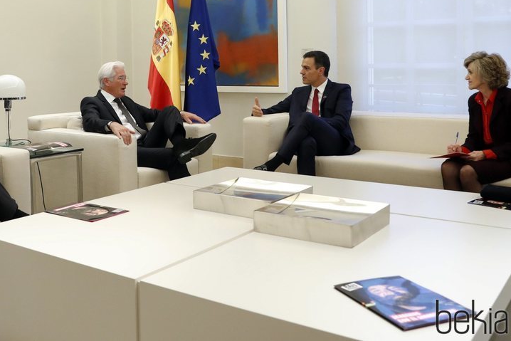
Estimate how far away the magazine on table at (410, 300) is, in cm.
147.6
